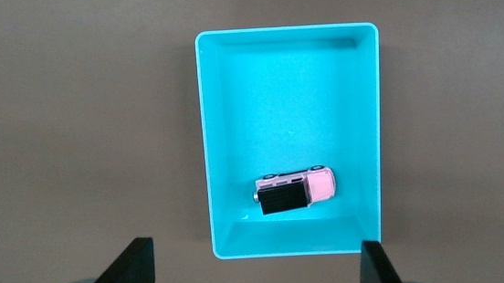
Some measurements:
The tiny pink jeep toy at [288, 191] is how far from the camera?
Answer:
54.0 centimeters or so.
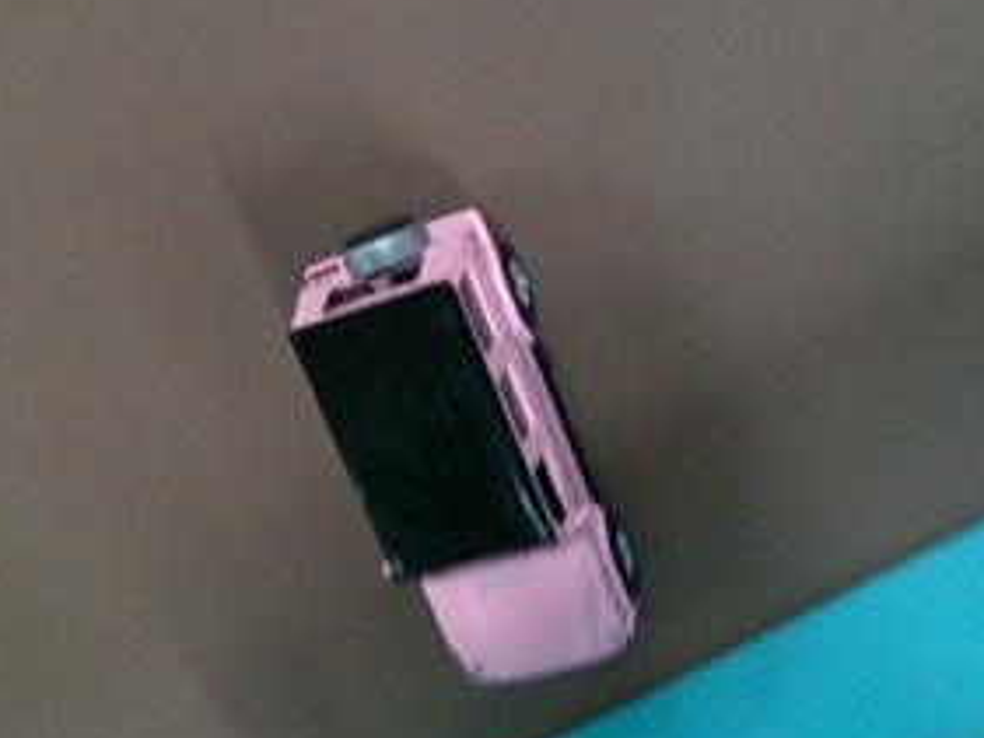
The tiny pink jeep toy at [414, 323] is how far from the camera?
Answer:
31.7 centimeters or so.
